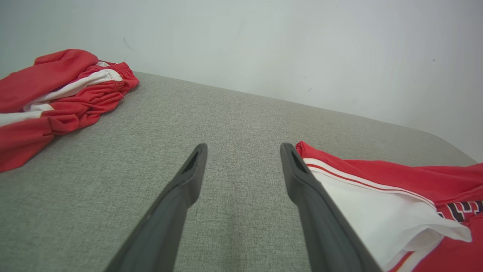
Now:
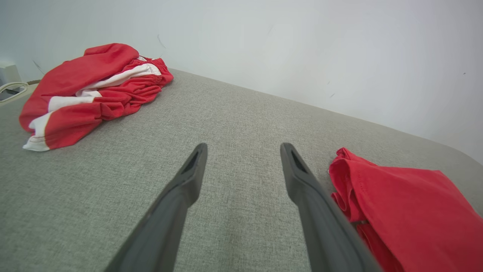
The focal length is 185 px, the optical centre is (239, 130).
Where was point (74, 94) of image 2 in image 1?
[22, 109]
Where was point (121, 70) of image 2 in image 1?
[76, 78]
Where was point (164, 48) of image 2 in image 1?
[131, 50]
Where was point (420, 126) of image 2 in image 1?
[394, 113]
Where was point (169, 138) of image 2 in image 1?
[132, 149]
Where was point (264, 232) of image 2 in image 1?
[237, 244]
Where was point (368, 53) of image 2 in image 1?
[340, 46]
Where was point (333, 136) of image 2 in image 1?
[309, 131]
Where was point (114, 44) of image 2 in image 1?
[68, 50]
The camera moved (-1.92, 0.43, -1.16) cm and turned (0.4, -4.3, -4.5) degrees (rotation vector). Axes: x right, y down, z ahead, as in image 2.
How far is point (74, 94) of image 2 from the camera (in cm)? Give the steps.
In image 1: (22, 109)
Lens distortion: too large to triangulate
Depth by eye: about 20.6 cm
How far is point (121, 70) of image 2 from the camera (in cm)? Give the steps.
In image 1: (76, 78)
Lens distortion: too large to triangulate
Depth by eye: about 25.7 cm
